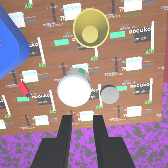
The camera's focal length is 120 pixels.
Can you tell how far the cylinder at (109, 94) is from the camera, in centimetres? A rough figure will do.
Roughly 35 centimetres

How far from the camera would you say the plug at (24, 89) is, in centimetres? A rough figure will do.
Roughly 37 centimetres

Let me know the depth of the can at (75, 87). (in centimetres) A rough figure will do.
Roughly 26 centimetres

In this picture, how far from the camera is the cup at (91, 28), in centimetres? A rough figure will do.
Roughly 32 centimetres

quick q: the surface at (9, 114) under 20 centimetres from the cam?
No

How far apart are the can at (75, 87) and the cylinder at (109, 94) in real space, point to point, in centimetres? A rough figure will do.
Roughly 14 centimetres

